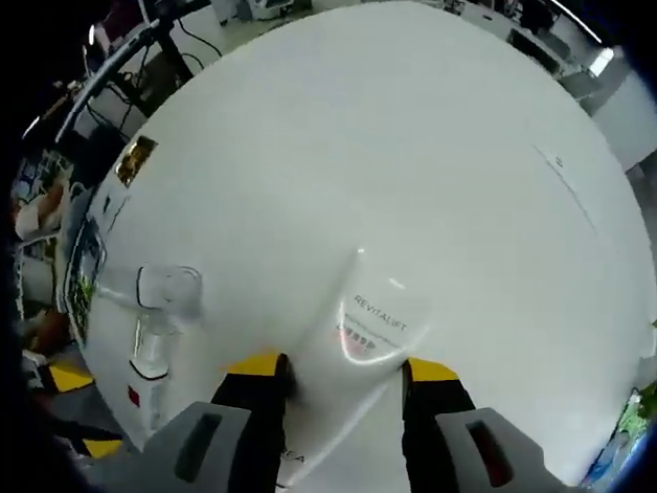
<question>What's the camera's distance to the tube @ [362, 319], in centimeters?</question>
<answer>11.3 centimeters</answer>
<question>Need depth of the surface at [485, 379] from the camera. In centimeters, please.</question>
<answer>10.6 centimeters</answer>
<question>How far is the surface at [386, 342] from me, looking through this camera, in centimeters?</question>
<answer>10.8 centimeters</answer>
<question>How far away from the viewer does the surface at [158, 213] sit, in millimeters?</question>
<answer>153 millimeters</answer>
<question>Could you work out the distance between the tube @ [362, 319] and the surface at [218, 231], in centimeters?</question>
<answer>11.3 centimeters</answer>
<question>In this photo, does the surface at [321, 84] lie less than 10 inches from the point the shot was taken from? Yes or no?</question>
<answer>yes</answer>
